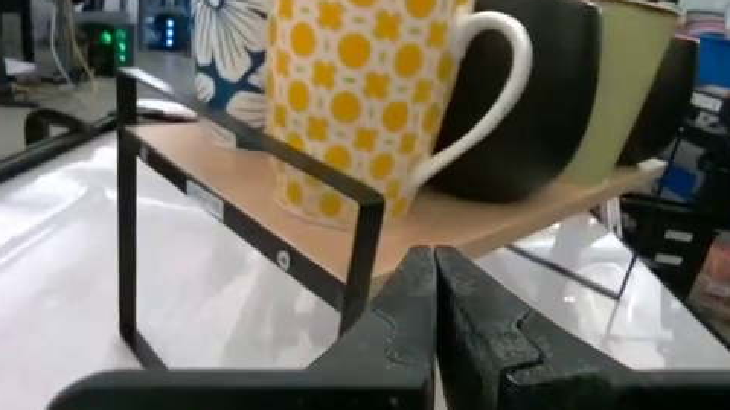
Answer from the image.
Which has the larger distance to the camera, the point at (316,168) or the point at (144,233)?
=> the point at (144,233)
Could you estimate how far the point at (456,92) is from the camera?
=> 0.223 m
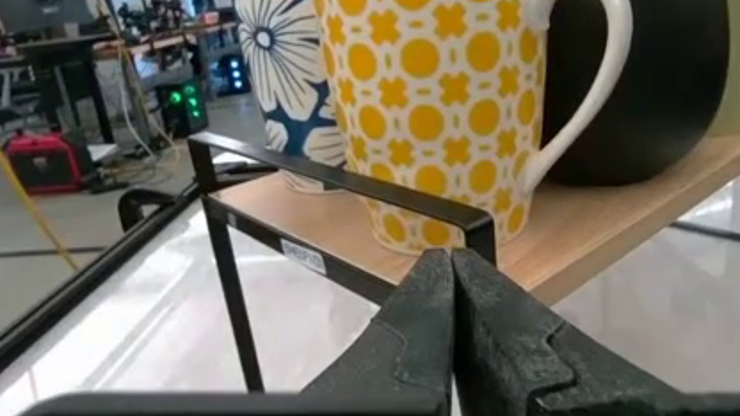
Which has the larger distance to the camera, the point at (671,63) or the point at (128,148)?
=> the point at (128,148)
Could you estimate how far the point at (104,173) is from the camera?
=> 3.777 m
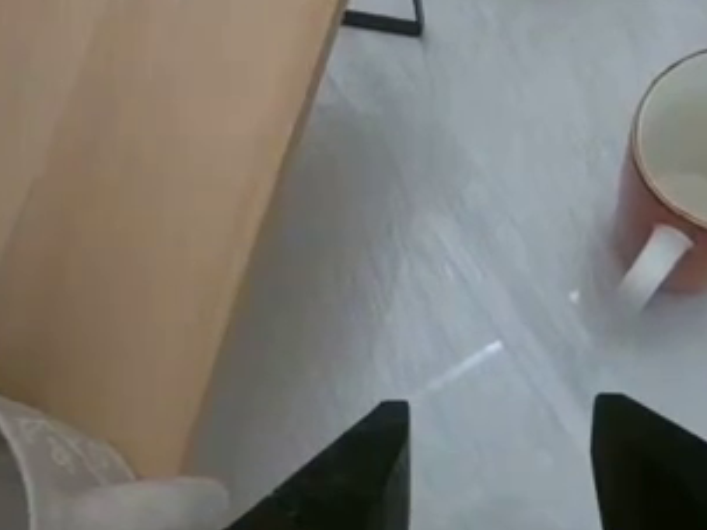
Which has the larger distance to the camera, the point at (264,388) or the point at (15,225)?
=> the point at (264,388)
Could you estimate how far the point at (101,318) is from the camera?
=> 0.318 m
